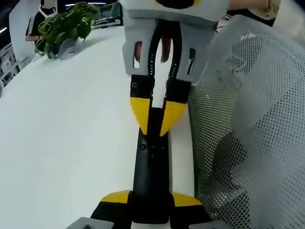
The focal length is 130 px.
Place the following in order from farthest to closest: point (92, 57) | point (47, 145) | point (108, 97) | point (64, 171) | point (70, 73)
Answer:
1. point (92, 57)
2. point (70, 73)
3. point (108, 97)
4. point (47, 145)
5. point (64, 171)

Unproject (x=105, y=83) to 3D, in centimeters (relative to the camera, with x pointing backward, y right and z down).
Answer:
(-25.5, -10.2, -7.1)

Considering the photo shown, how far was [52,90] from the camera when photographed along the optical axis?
0.244m

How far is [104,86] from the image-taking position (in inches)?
9.68

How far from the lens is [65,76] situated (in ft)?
0.957

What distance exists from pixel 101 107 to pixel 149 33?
5.88 inches

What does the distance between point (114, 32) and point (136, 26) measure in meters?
0.873

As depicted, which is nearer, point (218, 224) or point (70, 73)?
point (218, 224)

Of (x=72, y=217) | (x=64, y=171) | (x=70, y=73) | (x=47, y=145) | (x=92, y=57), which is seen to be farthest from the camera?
(x=92, y=57)

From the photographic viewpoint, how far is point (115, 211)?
0.190ft

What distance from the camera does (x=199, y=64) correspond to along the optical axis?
110mm

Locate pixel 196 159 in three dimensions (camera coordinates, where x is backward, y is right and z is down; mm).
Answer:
(-155, 61, 61)

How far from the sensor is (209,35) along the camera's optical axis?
93 millimetres

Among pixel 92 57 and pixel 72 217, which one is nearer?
pixel 72 217

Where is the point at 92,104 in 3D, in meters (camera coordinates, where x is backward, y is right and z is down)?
(-0.208, -0.109, -0.021)

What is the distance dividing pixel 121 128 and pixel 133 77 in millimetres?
84

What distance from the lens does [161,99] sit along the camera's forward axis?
8.79 inches

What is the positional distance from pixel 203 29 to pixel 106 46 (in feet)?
1.631

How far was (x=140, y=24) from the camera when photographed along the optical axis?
9.4 cm

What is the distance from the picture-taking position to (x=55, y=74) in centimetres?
31.1

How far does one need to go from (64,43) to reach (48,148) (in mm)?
476

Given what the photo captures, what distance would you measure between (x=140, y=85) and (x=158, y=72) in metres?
0.189
